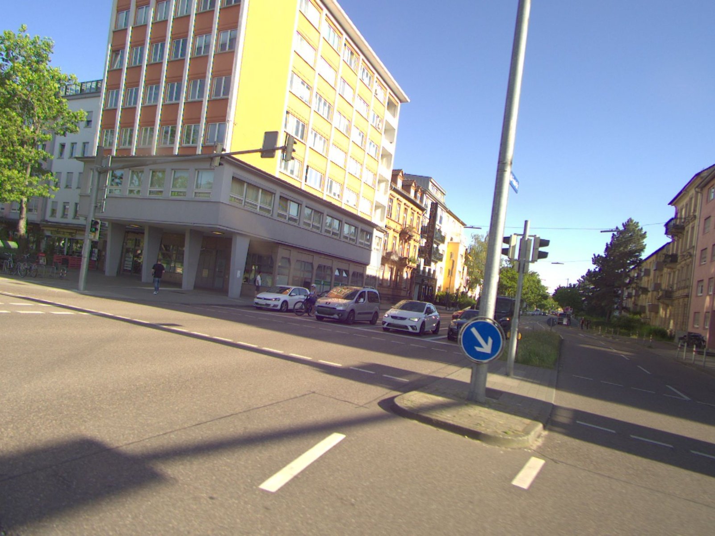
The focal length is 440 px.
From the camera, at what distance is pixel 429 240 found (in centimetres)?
6075

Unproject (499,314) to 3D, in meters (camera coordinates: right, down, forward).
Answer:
(7.36, 2.30, 23.05)

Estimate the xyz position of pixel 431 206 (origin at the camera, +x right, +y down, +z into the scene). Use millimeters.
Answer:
(10083, -8123, 61274)

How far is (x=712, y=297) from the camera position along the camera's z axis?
36.3 meters

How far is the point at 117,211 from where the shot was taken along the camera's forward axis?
29684mm

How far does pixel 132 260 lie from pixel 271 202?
54.3ft

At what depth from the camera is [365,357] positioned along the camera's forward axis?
10.1m

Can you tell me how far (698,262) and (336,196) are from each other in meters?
35.5

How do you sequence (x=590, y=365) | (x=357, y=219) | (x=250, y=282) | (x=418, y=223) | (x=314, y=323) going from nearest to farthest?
(x=590, y=365) < (x=314, y=323) < (x=250, y=282) < (x=357, y=219) < (x=418, y=223)

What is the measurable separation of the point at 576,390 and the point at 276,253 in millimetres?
25047

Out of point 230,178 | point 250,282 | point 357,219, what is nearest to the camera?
point 230,178

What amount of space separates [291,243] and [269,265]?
232 centimetres

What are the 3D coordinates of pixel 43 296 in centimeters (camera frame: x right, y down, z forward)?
(-1087, 95, 1489)

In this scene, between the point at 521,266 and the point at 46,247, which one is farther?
the point at 46,247

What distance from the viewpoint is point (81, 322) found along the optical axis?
31.7 feet

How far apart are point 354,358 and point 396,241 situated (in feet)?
146

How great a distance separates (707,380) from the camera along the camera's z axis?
1733cm

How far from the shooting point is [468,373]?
9776 millimetres

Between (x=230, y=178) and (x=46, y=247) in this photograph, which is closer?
(x=230, y=178)

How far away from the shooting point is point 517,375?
1052 centimetres

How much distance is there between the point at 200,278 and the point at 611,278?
5708 centimetres

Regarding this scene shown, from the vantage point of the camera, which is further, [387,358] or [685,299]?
[685,299]

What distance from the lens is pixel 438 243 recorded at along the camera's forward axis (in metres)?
68.9
